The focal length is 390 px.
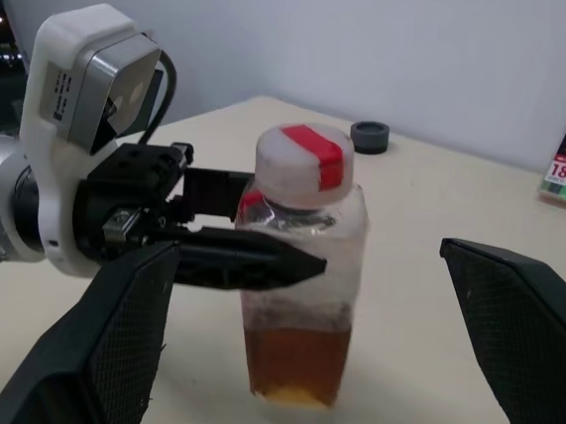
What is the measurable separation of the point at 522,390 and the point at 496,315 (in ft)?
0.048

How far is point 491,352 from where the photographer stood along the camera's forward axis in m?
0.082

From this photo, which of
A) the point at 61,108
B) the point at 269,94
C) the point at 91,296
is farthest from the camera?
the point at 269,94

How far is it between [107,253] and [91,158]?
4.7 centimetres

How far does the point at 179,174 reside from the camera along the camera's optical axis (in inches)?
8.35

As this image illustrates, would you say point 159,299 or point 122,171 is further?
point 122,171

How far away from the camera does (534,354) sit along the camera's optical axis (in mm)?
69

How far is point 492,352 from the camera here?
82 mm

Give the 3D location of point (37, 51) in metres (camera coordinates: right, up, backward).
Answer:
(-0.090, 0.059, -0.139)

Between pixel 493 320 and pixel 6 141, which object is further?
pixel 6 141

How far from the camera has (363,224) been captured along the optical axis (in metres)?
0.173

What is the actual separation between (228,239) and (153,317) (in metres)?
0.083

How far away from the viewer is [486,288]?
84mm

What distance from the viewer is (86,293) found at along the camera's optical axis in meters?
0.073

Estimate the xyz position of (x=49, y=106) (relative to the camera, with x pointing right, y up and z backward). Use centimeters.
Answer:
(-9.2, 4.1, -15.0)

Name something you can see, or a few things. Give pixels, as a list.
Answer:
- amber tea-like drink (295, 360)

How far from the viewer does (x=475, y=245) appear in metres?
0.092

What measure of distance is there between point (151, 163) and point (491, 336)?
0.164 m
